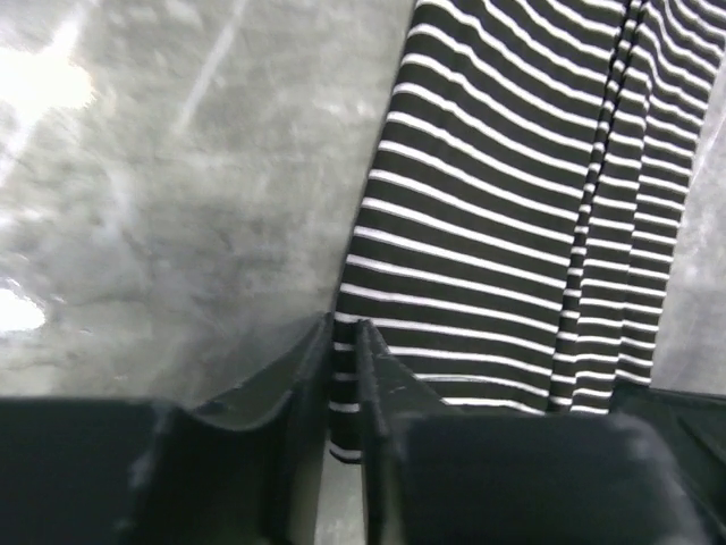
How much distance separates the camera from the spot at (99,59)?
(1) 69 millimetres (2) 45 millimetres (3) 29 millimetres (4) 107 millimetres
(4) 107 millimetres
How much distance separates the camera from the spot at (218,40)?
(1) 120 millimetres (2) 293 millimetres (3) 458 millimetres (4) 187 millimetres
(1) 120 millimetres
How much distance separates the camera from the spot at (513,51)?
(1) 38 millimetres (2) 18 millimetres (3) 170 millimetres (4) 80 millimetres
(3) 170 millimetres
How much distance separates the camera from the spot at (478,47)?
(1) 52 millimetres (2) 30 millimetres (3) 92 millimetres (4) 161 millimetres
(4) 161 millimetres
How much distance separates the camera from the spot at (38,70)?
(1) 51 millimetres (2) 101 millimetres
(2) 101 millimetres
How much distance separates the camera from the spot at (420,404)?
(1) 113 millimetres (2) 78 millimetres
(2) 78 millimetres
